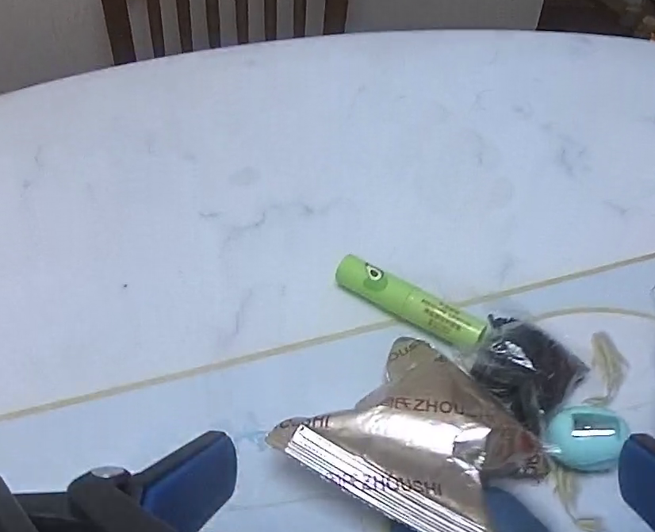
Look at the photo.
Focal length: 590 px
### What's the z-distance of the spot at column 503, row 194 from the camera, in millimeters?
Depth: 367 mm.

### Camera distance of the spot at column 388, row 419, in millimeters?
Estimated at 215 mm.

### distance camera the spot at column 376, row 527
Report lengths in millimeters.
Its depth is about 229 mm.

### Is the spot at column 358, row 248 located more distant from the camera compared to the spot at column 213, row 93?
no

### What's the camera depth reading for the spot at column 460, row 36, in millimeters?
Depth: 513 mm.

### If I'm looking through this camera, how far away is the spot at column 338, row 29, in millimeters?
Roughly 1053 mm from the viewpoint.

